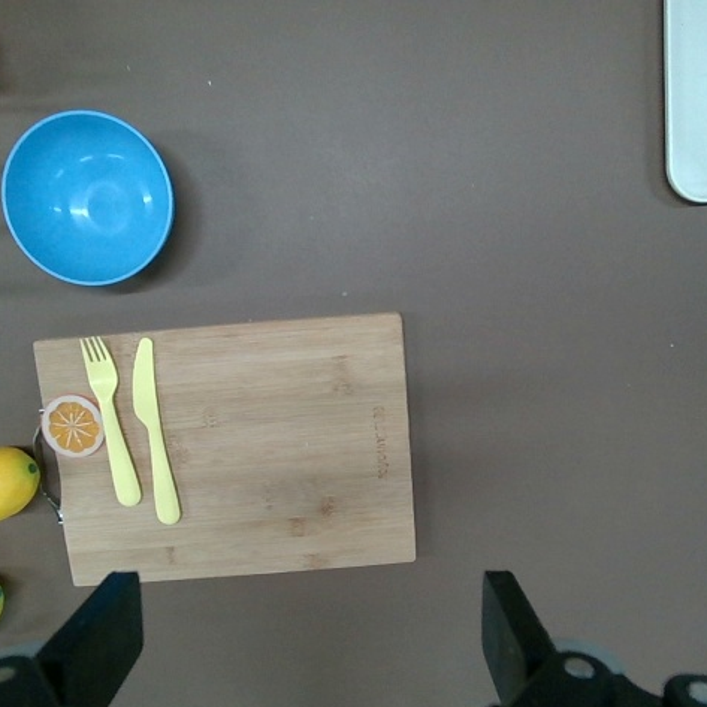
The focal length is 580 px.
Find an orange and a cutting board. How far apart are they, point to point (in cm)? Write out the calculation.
Orange: at (70, 425), depth ≈ 52.3 cm
Cutting board: at (283, 411), depth ≈ 52.6 cm
Difference in the image plane ≈ 19.3 cm
Depth difference = 52.6 - 52.3 = 0.3 cm
Total distance = √(difference in the image plane² + depth difference²) = √(19.3² + 0.3²) = 19.3 cm
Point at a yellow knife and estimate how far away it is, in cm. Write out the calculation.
Location: (144, 372)
Edge pixels: (138, 345), (168, 523)
Size in the image = √((168 - 138)² + (523 - 345)²) = 181 px
Actual size ≈ 16.8 cm
Depth = focal length × actual size / size in the image = 580 × 16.8 / 181 = 53.8 cm
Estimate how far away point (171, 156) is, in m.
0.50
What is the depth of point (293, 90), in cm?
49.6
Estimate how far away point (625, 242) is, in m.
0.52
